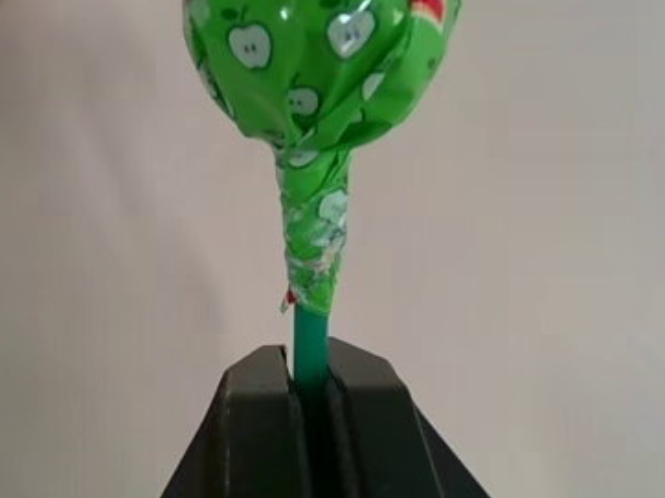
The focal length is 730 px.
- nearer item, the spot at pixel <210, 46> vs the spot at pixel <153, 285>: The spot at pixel <210, 46>.
- distance the spot at pixel <313, 298> to the spot at pixel <96, 260>: 10.3 cm.
- Euclidean distance the spot at pixel <333, 122> to the spot at pixel <383, 436>: 3.2 cm.
- closer to viewer the spot at pixel <313, 298> vs the spot at pixel <96, 260>: The spot at pixel <313, 298>.
- est. distance the spot at pixel <210, 46> to the spot at pixel <371, 98>: 1.7 cm.
- sensor-to-spot at pixel <333, 122> distance: 7.5 cm.
